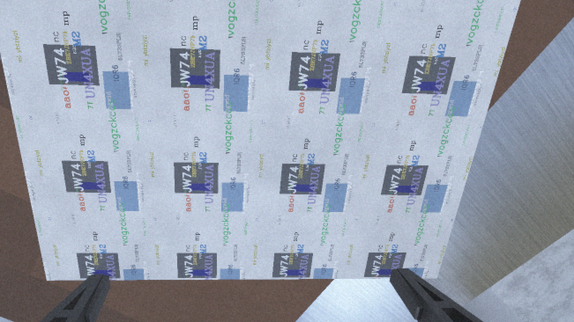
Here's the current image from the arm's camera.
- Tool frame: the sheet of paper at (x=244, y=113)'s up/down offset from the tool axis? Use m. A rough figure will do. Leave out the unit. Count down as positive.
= -0.03
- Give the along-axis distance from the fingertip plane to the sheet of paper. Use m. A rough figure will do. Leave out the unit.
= 0.12
